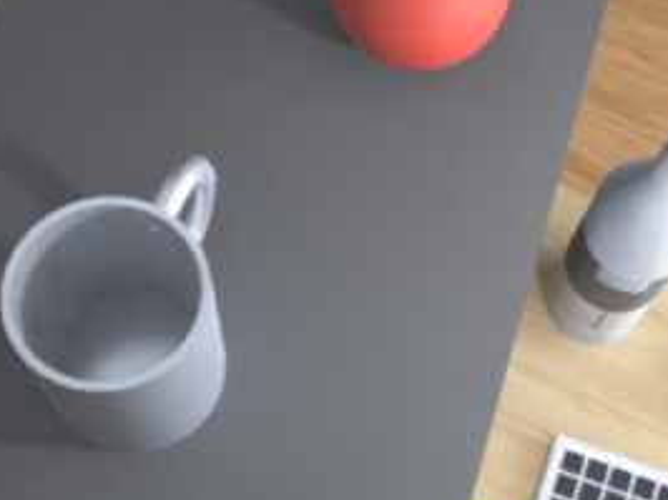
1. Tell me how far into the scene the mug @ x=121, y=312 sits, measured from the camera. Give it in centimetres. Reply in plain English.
From the viewpoint of this photo, the mug @ x=121, y=312 is 52.0 cm away.
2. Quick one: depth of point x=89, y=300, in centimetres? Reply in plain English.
Point x=89, y=300 sits 51.4 cm from the camera.
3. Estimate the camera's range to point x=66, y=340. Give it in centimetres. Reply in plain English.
Seen from the camera, point x=66, y=340 lies at a depth of 51.5 cm.
